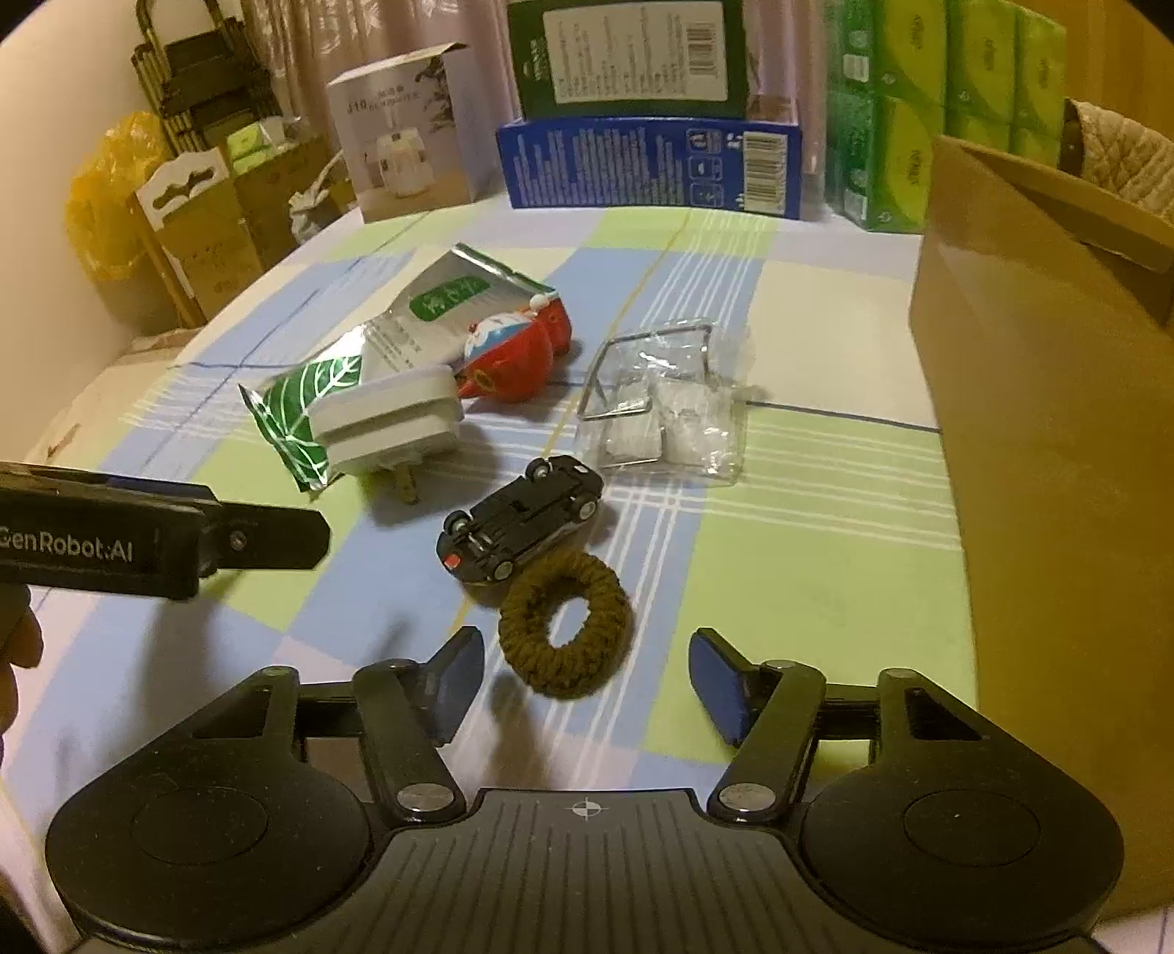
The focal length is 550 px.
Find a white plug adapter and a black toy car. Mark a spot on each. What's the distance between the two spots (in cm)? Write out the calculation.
White plug adapter: pixel (386, 430), depth ≈ 20.8 cm
Black toy car: pixel (523, 518), depth ≈ 20.1 cm
Difference in the image plane ≈ 6.6 cm
Depth difference = 20.8 - 20.1 = 0.7 cm
Distance = sqrt(difference in the image plane^2 + depth difference^2) = sqrt(6.6^2 + 0.7^2) = 6.6 cm
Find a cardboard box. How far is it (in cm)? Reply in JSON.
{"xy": [1043, 412], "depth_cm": 12.1}
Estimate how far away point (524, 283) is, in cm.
33.4
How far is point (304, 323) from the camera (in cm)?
39.2
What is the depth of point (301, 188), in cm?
103.5
